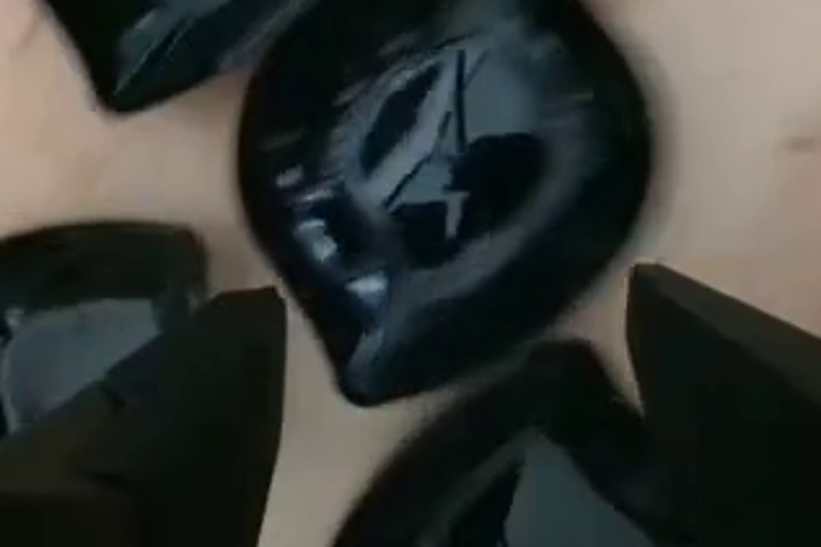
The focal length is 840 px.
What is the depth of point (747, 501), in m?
0.079
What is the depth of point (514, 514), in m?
0.170
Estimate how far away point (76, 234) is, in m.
0.191
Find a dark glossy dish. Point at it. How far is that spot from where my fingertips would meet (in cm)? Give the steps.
Where the fingertips would meet: at (450, 298), depth ≈ 11.0 cm
Dark glossy dish: at (449, 128), depth ≈ 17.1 cm
Forward = object depth - fingertip depth = 17.1 - 11.0 = 6.1 cm
Right of the fingertips ≈ 0.6 cm
Down from the fingertips ≈ -2.4 cm
Straight-line distance = sqrt(forward^2 + right^2 + down^2) = sqrt(6.1^2 + 0.6^2 + (-2.4)^2) = 6.6 cm
